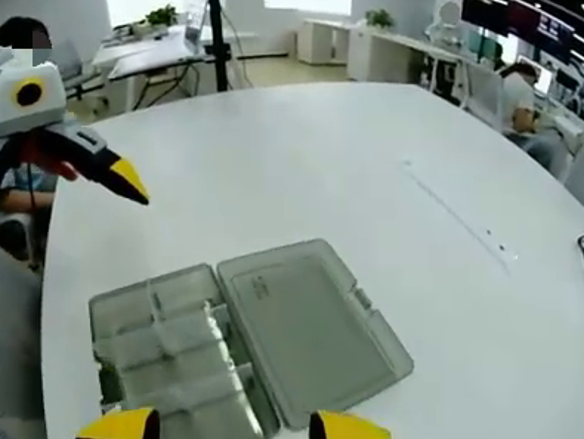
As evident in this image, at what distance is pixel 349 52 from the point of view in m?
3.67

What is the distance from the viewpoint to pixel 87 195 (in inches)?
16.51

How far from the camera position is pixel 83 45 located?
3.15m

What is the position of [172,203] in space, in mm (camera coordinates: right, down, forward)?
(-163, -26, 410)

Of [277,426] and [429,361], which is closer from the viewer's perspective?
[277,426]

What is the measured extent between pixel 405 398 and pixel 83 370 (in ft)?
0.97

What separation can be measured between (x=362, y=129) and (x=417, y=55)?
3.98 m

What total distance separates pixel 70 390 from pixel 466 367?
0.38 meters

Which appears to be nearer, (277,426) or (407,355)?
(277,426)

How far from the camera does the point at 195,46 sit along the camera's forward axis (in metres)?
0.77

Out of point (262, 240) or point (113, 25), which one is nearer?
point (262, 240)

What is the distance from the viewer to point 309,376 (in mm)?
218

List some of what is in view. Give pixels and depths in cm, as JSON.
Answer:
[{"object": "box", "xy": [104, 309], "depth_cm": 22.8}]

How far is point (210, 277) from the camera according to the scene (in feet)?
0.88

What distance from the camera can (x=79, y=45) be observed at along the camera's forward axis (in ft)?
10.21

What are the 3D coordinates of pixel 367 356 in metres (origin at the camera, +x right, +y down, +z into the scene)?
(0.066, 0.110, 0.236)

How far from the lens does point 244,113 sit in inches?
26.70

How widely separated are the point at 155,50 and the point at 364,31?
3.31m
